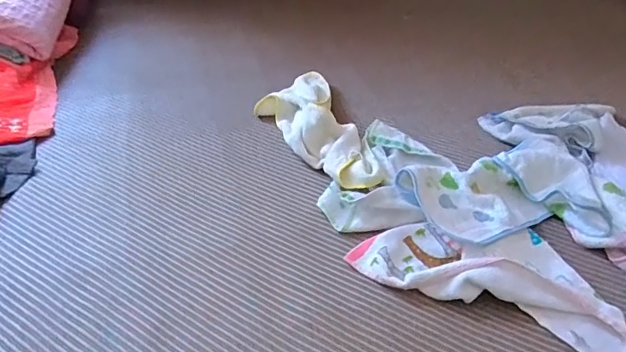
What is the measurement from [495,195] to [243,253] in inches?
15.03

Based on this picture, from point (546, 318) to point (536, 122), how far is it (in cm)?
40.9

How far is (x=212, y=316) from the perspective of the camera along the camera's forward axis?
62.7 centimetres

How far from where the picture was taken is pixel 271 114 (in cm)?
97.3

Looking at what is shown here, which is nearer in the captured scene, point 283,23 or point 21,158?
point 21,158

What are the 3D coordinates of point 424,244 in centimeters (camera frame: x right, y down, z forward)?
(15.6, 9.6, 69.1)

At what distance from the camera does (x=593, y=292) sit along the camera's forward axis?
2.048 ft

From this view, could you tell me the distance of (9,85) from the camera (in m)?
1.030

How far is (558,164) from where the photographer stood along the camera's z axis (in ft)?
2.574

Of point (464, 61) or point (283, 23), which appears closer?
point (464, 61)

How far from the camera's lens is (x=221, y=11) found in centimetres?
149.4

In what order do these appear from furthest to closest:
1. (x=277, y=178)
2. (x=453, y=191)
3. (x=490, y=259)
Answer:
(x=277, y=178) > (x=453, y=191) > (x=490, y=259)

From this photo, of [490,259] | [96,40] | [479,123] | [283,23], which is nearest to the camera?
[490,259]

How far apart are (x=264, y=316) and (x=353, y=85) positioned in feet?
1.998

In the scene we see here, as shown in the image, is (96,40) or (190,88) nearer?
(190,88)

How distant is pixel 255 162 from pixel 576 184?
0.518 m

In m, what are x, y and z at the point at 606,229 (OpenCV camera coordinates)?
(0.397, 0.073, 0.665)

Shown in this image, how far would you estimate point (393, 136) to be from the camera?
0.882 metres

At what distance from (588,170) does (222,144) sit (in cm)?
62.7

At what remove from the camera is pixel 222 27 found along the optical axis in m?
1.385

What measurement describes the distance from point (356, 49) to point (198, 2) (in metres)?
0.605

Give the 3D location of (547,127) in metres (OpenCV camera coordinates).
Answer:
(0.409, -0.085, 0.859)

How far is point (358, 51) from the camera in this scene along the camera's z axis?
1210mm
